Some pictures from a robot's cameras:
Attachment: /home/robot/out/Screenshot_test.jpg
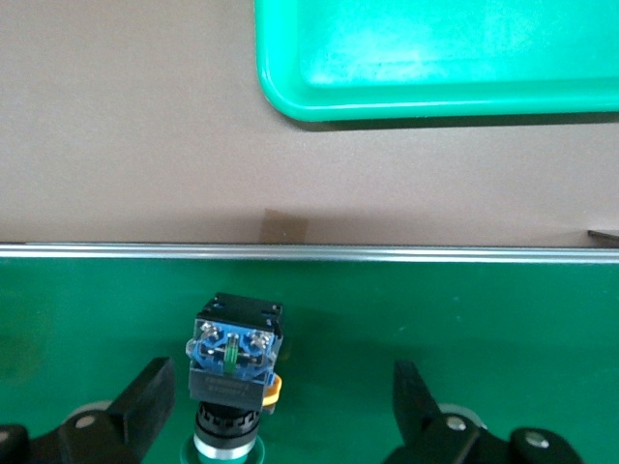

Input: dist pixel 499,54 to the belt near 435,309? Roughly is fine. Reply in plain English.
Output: Estimated: 15 cm.
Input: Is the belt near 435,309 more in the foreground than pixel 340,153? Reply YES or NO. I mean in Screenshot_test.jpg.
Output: YES
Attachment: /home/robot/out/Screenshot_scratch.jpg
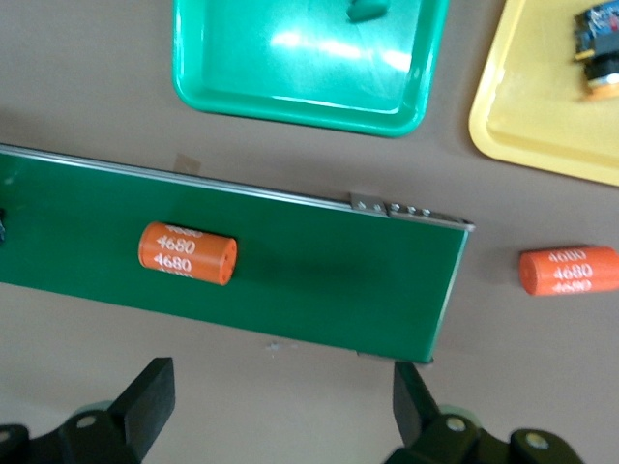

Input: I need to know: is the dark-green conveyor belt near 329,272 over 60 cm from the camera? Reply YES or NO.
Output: NO
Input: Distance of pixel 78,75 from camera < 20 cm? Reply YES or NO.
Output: NO
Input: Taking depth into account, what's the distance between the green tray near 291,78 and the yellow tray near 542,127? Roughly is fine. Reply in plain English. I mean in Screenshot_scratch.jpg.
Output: Approximately 26 cm.
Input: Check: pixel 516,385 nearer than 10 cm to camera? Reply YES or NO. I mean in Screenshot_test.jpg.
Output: NO
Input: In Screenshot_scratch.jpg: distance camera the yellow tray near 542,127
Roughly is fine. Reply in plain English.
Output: Its depth is about 37 cm.
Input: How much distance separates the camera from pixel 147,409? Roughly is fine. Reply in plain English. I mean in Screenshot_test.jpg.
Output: 13 cm from the camera.
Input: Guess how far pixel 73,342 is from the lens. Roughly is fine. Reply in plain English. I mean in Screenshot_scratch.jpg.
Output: It's 53 cm away.
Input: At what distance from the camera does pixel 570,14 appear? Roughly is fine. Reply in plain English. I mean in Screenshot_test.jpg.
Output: The depth is 21 cm.
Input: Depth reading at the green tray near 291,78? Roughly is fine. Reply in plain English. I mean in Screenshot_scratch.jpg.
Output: The depth is 38 cm.
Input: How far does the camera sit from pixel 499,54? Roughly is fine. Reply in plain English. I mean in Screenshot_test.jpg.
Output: It's roughly 21 cm from the lens.
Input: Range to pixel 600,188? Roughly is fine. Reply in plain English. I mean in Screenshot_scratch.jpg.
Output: Approximately 38 cm.
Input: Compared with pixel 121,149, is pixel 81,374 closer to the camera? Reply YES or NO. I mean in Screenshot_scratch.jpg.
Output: NO
